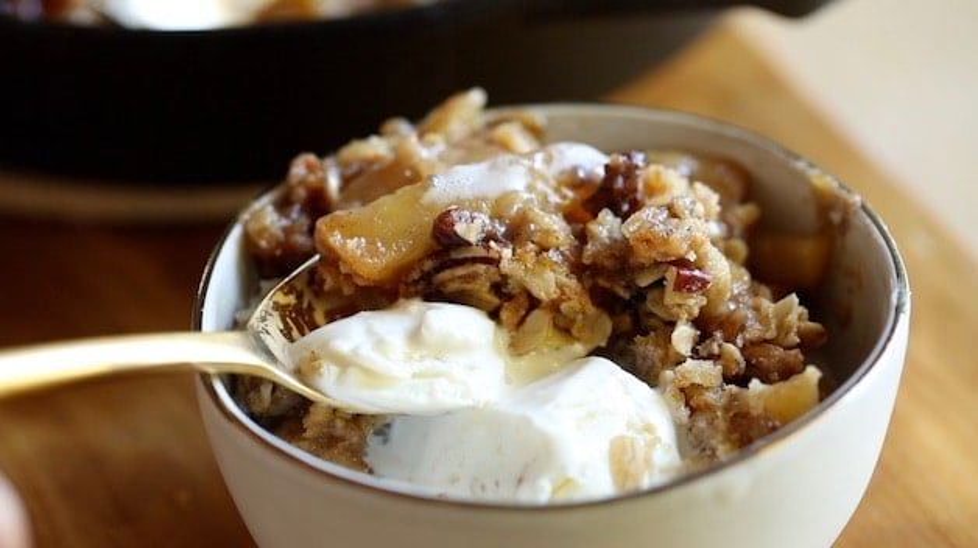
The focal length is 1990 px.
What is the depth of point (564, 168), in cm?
37.1
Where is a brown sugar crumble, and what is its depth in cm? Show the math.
Location: (553, 268)
Endpoints: (249, 217), (824, 329)
Apparent span = sqrt((824 - 249)^2 + (329 - 217)^2) = 586 px
True span: about 10.3 cm
Depth = focal length * true span / apparent span = 1990 * 10.3 / 586 = 35.0 cm
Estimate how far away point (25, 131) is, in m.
0.46
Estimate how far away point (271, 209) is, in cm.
38.4
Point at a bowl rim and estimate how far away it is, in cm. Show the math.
Location: (679, 483)
Endpoints: (218, 408), (904, 265)
Apparent span = sqrt((904 - 218)^2 + (408 - 265)^2) = 701 px
True span: about 11.4 cm
Depth = focal length * true span / apparent span = 1990 * 11.4 / 701 = 32.4 cm
